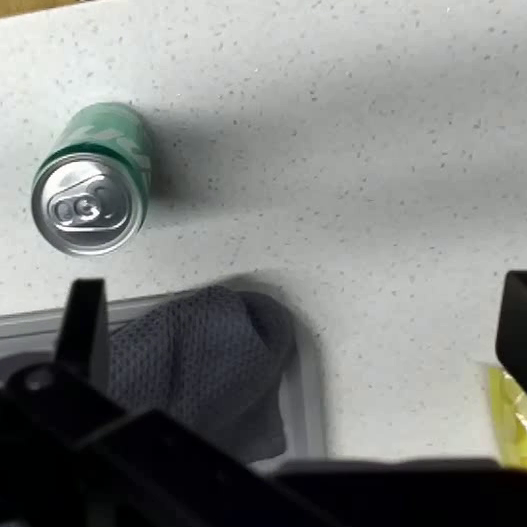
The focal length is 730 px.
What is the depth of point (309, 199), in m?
0.455
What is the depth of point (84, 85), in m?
0.431
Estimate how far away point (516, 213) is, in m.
0.457
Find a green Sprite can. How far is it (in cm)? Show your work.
Pixel: (91, 188)
Edge pixels: (35, 179), (150, 179)
Size in the image = 150 - 35 = 115 px
True size ~ 5.5 cm
Depth = focal length * true size / size in the image = 730 * 5.5 / 115 = 34.9 cm
